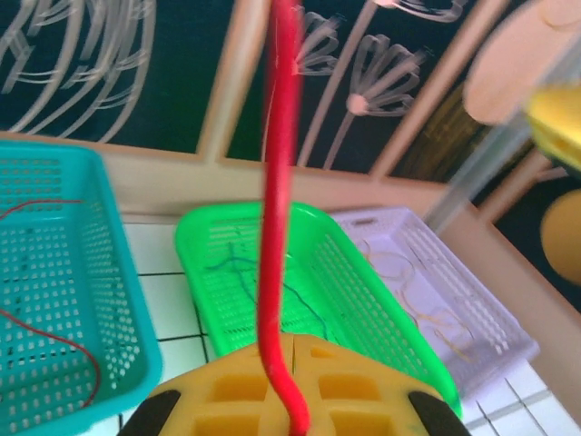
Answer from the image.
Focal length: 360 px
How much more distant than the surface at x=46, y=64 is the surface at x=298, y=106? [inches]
6.0in

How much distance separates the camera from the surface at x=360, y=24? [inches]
19.3in

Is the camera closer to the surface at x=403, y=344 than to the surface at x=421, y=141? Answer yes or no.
yes

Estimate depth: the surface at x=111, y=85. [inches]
17.2in

